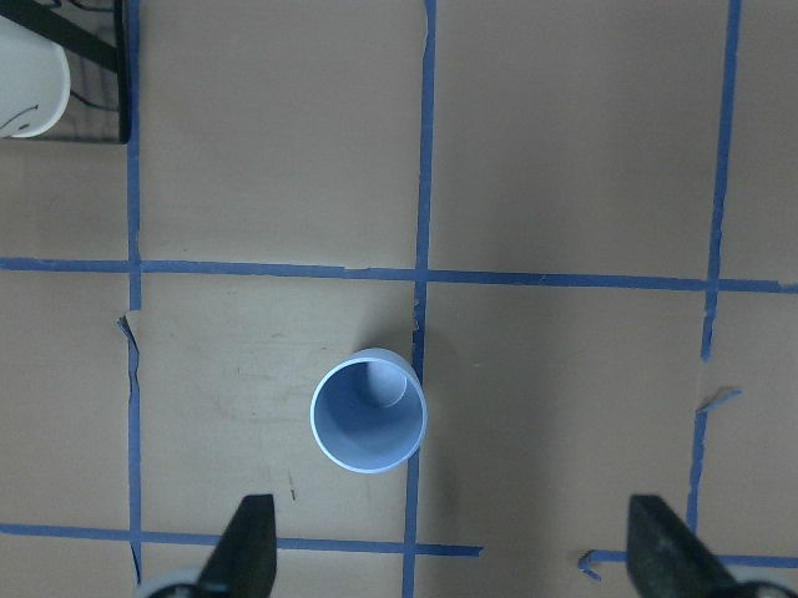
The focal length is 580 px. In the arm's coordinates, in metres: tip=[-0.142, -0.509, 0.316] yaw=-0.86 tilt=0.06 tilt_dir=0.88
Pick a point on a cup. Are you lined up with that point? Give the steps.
Cup: pixel (369, 405)
Spot straight below the gripper: (425, 350)
Gap right in the picture ~ -0.048 m
Gap up in the picture ~ -0.046 m
Picture right, in the arm's axes = (cos(yaw), sin(yaw)) = (cos(-0.86), sin(-0.86)) = (0.652, -0.758)
Picture up, in the arm's axes = (-sin(yaw), cos(yaw)) = (0.758, 0.652)
Move = gap right * picture right + gap up * picture up = -0.048 * (0.652, -0.758) + (-0.046) * (0.758, 0.652) = (-0.066, 0.006) m
Goal = tip + move = (-0.142, -0.509) + (-0.066, 0.006) = (-0.208, -0.503) m
Distance to move = sqrt((-0.066)**2 + 0.006**2) = 0.066 m
Lined up (within 0.02 m)? 0.066 >= 0.02, so no
